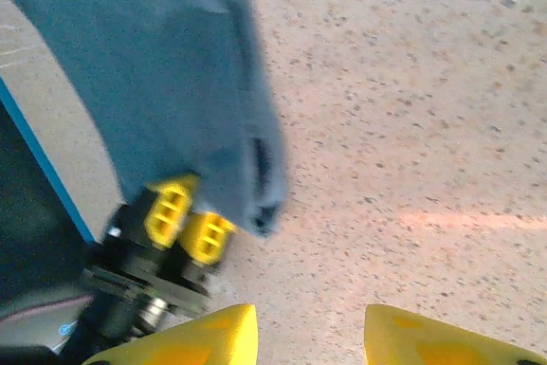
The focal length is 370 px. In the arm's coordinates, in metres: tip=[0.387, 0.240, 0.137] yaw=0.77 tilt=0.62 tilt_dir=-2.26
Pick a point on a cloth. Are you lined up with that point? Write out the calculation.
Cloth: at (150, 33)
Where the gripper would land if it went straight down: (455, 149)
Gap right in the image ≈ -0.213 m
Gap up in the image ≈ 0.041 m
Image right, in the arm's axes = (cos(yaw), sin(yaw)) = (cos(0.77), sin(0.77)) = (0.718, 0.696)
Image up, in the arm's axes = (-sin(yaw), cos(yaw)) = (-0.696, 0.718)
Move = gap right × image right + gap up × image up = -0.213 × (0.718, 0.696) + 0.041 × (-0.696, 0.718) = (-0.181, -0.119) m
New position = tip + move = (0.387, 0.240) + (-0.181, -0.119) = (0.206, 0.121) m
Length of the move = √((-0.181)² + (-0.119)²) = 0.217 m
Lined up (within 0.02 m)? 0.217 ≥ 0.02, so no
